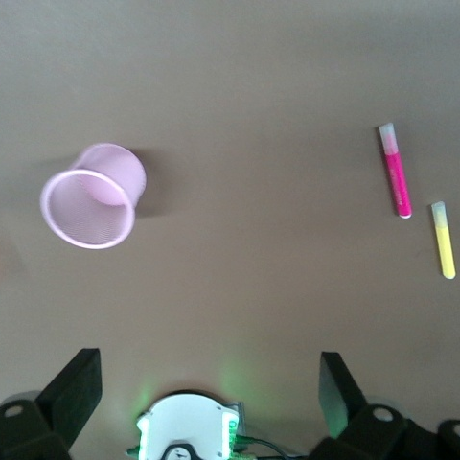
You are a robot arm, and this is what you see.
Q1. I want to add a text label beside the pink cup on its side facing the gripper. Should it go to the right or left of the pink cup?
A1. right

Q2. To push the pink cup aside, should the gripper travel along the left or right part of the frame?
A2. left

